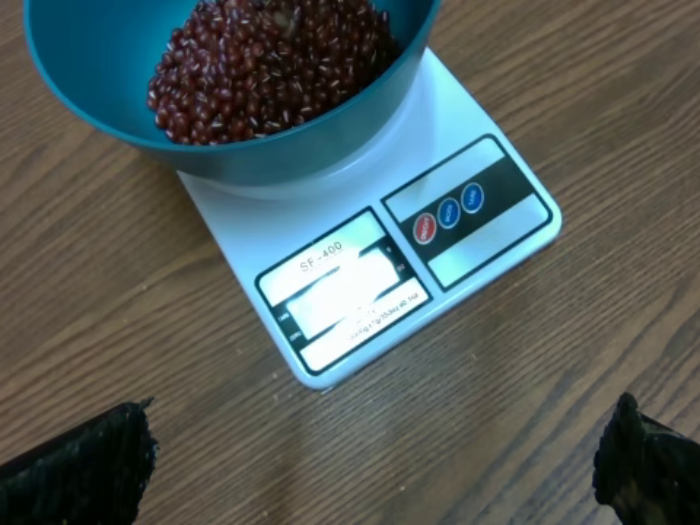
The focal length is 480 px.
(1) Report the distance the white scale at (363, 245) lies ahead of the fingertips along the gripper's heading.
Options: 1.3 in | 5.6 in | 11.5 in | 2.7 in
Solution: 5.6 in
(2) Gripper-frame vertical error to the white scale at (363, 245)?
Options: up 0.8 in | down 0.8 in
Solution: down 0.8 in
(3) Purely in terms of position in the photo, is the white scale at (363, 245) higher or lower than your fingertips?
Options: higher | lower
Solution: higher
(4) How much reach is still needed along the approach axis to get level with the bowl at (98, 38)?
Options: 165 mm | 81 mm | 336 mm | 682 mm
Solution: 165 mm
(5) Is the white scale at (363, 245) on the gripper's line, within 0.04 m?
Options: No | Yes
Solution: Yes
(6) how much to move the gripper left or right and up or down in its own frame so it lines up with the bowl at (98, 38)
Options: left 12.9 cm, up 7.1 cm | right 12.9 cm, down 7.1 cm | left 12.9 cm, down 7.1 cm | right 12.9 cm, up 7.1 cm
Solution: left 12.9 cm, up 7.1 cm
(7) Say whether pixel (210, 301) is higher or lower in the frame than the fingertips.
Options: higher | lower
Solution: higher
